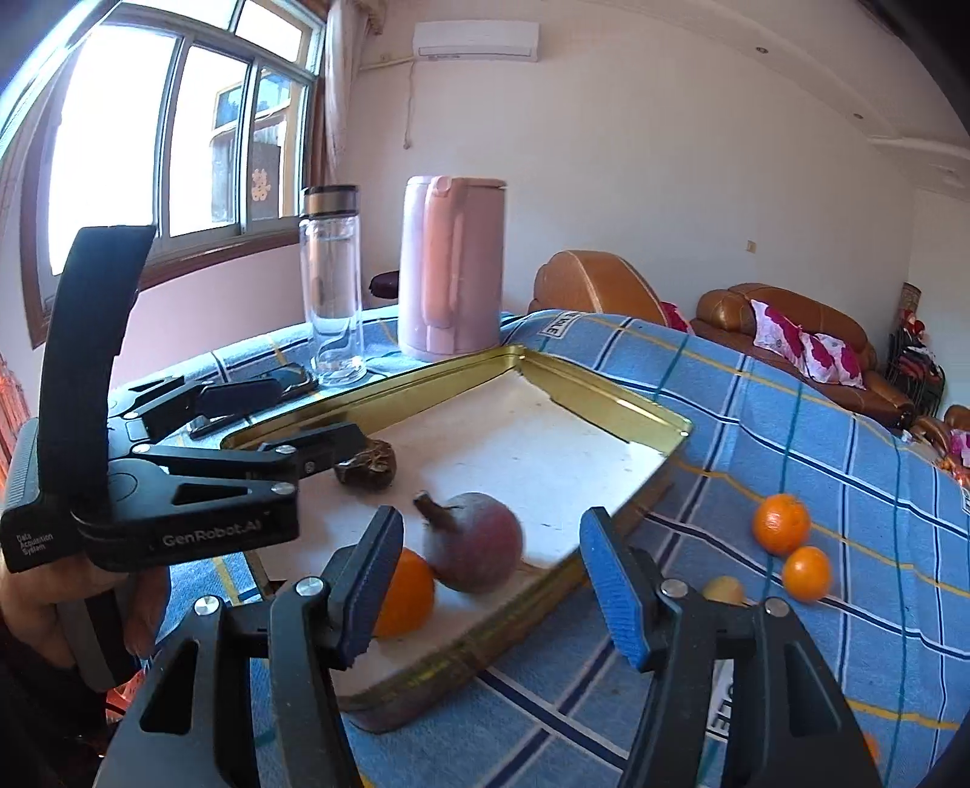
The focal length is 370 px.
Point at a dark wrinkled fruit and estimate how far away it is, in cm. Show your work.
Pixel: (371, 469)
Edge pixels: (348, 486), (393, 450)
Size in the image = sqrt((393 - 348)^2 + (486 - 450)^2) = 58 px
Real size ≈ 3.8 cm
Depth = focal length * real size / size in the image = 370 * 3.8 / 58 = 24.2 cm
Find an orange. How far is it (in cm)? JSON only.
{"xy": [409, 600], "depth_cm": 13.6}
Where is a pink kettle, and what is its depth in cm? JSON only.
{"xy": [453, 239], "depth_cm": 33.7}
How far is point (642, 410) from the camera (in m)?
0.282
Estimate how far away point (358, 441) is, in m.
0.167
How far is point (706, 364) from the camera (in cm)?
37.1
